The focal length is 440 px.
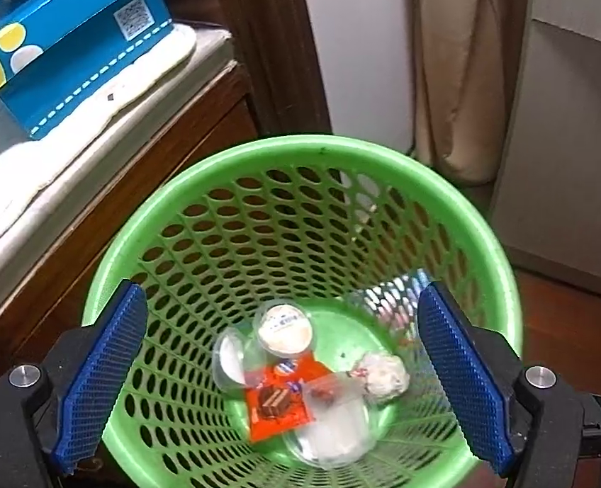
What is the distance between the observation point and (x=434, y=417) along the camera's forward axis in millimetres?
298

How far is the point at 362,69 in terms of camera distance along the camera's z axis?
0.566 meters

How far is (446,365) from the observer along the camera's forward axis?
100 mm

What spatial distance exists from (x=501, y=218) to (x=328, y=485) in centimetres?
53.9

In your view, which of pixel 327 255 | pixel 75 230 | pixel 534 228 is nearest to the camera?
pixel 75 230

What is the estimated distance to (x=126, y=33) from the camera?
0.969ft

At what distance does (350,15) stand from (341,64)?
6.3 centimetres

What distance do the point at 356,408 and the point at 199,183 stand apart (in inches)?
10.25

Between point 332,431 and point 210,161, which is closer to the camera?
point 210,161

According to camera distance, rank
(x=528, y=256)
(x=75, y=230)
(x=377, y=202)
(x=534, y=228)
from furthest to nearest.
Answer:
1. (x=528, y=256)
2. (x=534, y=228)
3. (x=377, y=202)
4. (x=75, y=230)

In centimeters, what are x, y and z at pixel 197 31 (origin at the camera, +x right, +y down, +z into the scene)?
(-8.7, -17.7, 32.8)

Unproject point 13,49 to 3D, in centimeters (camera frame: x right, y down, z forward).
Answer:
(-19.8, -12.5, 22.9)

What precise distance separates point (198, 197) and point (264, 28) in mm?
161

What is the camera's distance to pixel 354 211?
354mm

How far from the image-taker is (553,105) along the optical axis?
447mm

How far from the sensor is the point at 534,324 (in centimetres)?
70.6

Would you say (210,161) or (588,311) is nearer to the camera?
(210,161)

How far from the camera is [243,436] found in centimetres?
42.2

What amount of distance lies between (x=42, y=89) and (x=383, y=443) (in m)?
0.421

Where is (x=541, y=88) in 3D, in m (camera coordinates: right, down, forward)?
(0.291, -0.173, 0.439)

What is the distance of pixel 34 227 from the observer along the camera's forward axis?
258mm

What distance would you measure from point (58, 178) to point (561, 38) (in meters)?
0.494

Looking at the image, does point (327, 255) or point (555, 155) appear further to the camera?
point (555, 155)
